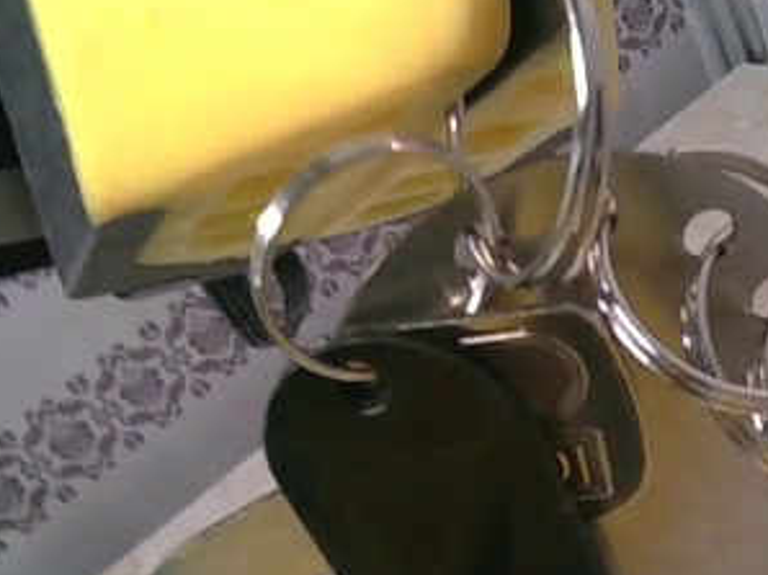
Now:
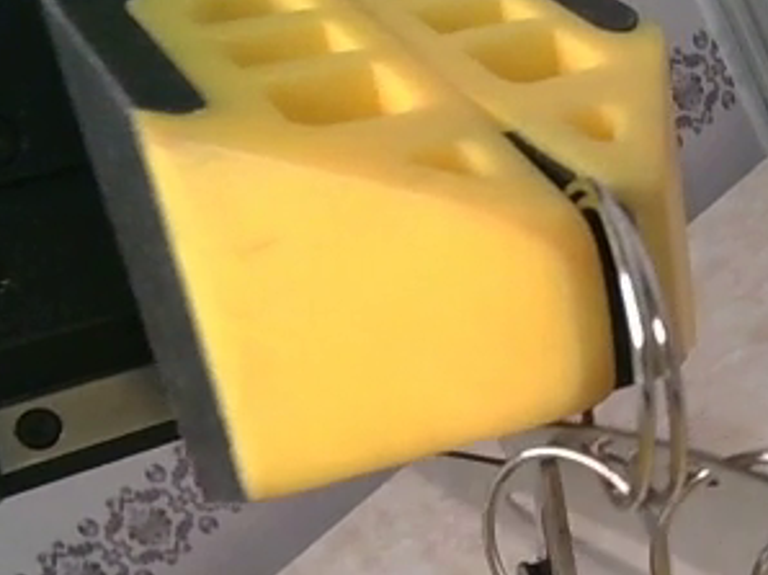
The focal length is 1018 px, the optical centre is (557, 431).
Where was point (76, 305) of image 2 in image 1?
moved
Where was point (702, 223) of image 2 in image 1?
[648, 147]
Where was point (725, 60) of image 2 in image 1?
out of view
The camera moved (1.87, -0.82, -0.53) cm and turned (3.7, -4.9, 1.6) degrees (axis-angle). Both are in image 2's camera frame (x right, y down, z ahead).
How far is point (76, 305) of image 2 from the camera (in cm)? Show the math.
In image 1: it moved, so can't triangulate
Depth ≈ 12.9 cm
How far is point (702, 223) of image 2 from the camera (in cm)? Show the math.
In image 1: (648, 147)
Lens distortion: small
Without the rotation = (648, 147) rotated by (-3.7, 4.9, -1.6) degrees = (727, 210)
Shift in x = 727 − 702 = 25 px
Pixels from centre = 727 − 557 = 170 px
Depth = (focal length × move right − pixels from centre × move ahead) ÷ shift = (1018 × 1.87 − 170 × (-0.53)) ÷ 25 = (1903.66 − (-90.1)) ÷ 25 = 1993.76 ÷ 25 = 79.8 cm
